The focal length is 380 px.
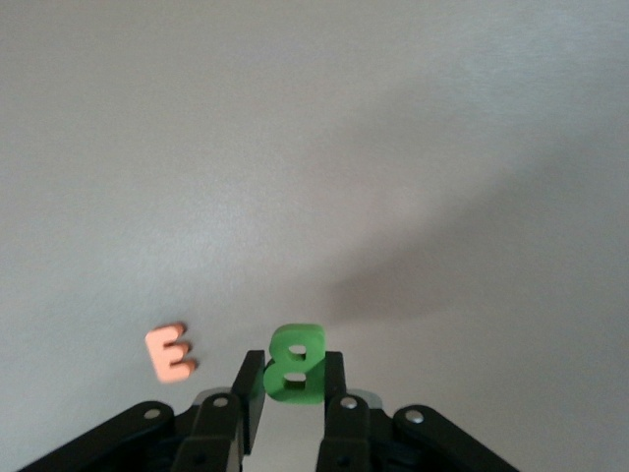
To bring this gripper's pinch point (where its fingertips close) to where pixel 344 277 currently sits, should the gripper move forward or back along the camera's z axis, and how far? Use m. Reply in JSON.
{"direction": "forward", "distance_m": 0.047}

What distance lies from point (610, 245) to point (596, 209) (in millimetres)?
21

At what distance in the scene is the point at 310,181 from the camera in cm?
20.5

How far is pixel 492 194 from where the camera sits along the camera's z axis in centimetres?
19.8

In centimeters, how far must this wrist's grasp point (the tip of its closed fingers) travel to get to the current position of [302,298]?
5.9

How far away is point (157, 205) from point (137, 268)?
1.58 inches

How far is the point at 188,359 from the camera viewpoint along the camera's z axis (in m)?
0.227

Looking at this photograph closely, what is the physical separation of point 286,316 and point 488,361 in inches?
4.58

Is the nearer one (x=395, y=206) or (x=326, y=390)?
(x=326, y=390)

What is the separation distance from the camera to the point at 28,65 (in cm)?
20.8

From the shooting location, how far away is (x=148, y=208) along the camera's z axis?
215 mm

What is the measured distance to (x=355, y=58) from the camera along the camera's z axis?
0.194 metres

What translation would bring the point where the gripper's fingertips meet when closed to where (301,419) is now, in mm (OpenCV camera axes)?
(1, 45, 63)

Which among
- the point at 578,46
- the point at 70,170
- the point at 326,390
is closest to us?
the point at 326,390

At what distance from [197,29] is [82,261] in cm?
14.6

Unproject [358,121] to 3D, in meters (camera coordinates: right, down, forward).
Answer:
(0.021, -0.062, 0.198)

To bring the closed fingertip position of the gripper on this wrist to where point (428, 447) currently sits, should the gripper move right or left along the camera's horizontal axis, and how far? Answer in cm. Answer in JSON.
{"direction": "right", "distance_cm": 3.9}

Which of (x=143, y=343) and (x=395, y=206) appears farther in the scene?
(x=143, y=343)

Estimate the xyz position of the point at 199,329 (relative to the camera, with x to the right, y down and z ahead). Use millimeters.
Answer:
(-70, 53, 224)

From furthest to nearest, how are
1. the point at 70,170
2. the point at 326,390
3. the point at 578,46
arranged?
the point at 70,170, the point at 578,46, the point at 326,390

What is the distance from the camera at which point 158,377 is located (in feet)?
0.729

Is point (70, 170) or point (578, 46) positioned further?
point (70, 170)

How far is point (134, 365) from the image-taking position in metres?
0.231

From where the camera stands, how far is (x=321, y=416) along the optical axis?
0.225 m

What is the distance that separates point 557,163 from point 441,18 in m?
0.094

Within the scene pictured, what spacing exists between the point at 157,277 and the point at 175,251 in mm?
20

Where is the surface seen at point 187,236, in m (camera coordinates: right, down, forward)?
(-0.074, -0.002, 0.215)
